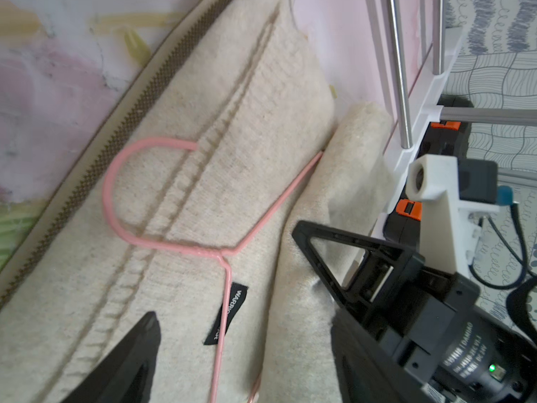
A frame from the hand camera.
> In this image, how far are the gripper's fingertips from the black label, in cm? Roughly is fine.
The Euclidean distance from the gripper fingertips to the black label is 11 cm.
